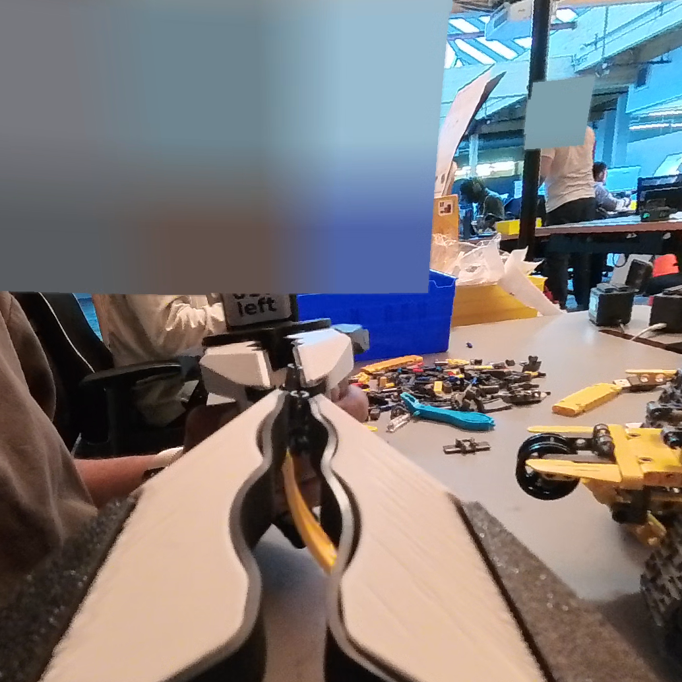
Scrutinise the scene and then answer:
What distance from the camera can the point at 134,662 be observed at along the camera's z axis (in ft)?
0.19

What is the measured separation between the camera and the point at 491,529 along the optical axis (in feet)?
0.28

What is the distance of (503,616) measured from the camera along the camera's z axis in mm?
69

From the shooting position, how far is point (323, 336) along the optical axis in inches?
9.86

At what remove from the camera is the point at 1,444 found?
26.5 cm

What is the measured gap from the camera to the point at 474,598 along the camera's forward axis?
7.2cm

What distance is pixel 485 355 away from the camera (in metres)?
0.76

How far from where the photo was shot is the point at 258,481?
0.316 ft

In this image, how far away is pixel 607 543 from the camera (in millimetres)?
305
